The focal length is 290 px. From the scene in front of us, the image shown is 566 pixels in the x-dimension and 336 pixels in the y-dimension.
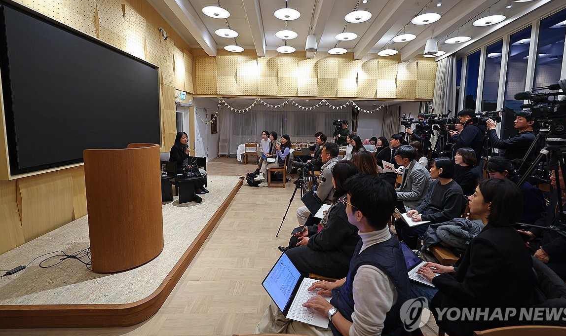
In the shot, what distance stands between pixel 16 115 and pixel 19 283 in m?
1.48

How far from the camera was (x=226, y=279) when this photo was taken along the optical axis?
2.70 metres

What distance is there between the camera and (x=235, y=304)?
234 centimetres

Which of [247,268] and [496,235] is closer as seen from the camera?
[496,235]

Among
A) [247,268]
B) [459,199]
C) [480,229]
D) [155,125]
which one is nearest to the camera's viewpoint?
[480,229]

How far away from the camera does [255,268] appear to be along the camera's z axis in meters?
2.91

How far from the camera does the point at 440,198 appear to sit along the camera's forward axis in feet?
8.67

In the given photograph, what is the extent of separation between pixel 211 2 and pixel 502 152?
556cm

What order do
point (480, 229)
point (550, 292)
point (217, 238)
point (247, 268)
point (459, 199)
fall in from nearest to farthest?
1. point (550, 292)
2. point (480, 229)
3. point (459, 199)
4. point (247, 268)
5. point (217, 238)

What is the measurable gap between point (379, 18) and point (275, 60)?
3439 mm

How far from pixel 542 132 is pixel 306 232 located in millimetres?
2118

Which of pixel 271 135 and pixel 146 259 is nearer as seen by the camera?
pixel 146 259

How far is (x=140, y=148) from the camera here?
2.48 metres

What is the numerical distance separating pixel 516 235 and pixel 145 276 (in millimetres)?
2598

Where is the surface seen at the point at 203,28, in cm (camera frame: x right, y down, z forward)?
(-185, -325, 674)

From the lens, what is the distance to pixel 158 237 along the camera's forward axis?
2.85 m

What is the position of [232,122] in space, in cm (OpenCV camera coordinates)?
(-217, -199, 1254)

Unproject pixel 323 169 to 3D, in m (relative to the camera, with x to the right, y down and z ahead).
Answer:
(0.46, 0.02, 3.24)

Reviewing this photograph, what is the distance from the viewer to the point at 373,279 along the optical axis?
1035 millimetres

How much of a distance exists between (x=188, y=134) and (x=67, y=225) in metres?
4.92

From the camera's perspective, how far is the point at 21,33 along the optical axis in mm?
2719

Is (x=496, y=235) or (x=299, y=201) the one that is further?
(x=299, y=201)

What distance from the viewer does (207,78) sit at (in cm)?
859
